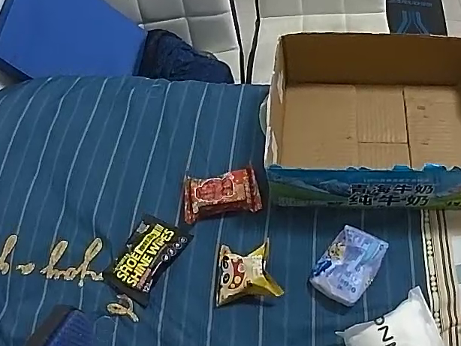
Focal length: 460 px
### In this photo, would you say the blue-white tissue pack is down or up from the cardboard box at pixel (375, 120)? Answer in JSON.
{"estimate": "down"}

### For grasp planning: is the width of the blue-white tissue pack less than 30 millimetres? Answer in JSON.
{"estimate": false}

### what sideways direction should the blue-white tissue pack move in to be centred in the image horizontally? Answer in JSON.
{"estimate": "left"}

